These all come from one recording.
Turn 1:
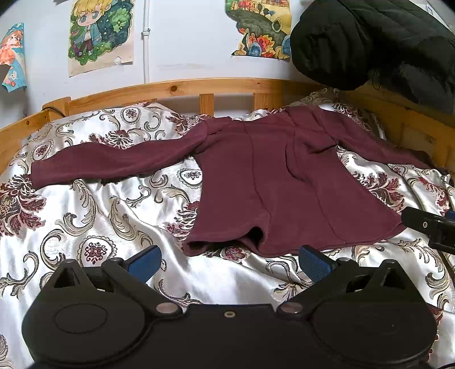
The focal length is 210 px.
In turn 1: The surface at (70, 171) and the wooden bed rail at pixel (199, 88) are 48.0 centimetres apart.
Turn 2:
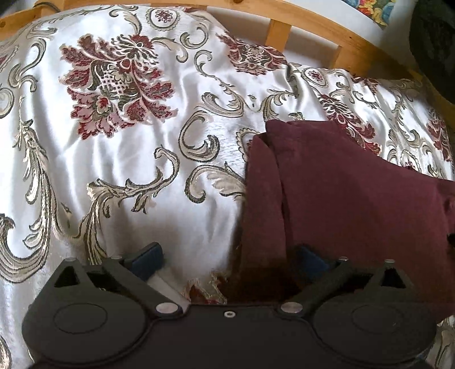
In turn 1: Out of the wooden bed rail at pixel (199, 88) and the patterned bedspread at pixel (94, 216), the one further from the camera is the wooden bed rail.
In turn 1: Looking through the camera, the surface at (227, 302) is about 20.6 centimetres away.
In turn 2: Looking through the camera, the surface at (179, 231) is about 16.2 centimetres away.
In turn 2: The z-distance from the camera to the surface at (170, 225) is 16.2 centimetres.
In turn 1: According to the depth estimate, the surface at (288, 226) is 31.6 centimetres from the camera.
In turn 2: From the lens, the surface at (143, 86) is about 22.1 centimetres away.
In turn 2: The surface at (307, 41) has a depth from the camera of 38.6 centimetres.
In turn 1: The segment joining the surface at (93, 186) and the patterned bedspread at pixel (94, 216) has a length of 8.6 centimetres.
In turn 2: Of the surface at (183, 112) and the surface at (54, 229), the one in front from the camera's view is the surface at (54, 229).
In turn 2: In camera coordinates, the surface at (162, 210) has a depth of 16.7 centimetres.
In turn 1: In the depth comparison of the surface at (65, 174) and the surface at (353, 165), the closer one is the surface at (65, 174).
